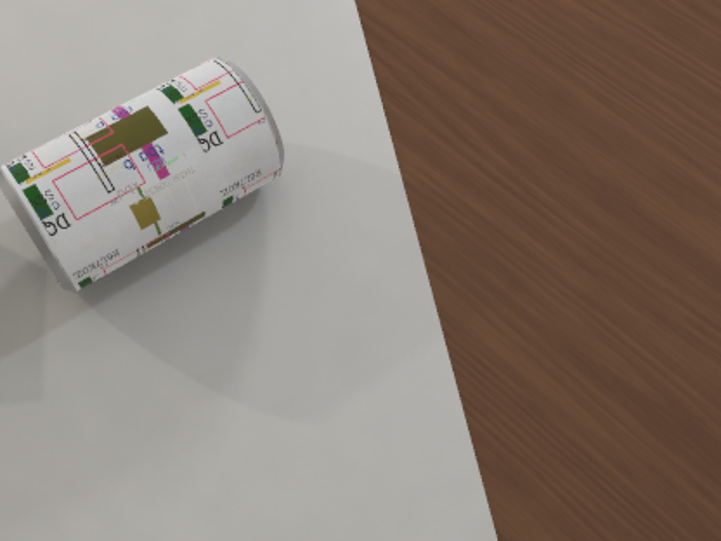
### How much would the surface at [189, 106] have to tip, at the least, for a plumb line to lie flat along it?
84°

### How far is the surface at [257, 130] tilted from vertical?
41°

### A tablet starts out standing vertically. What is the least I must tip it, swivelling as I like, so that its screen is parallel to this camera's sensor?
61°

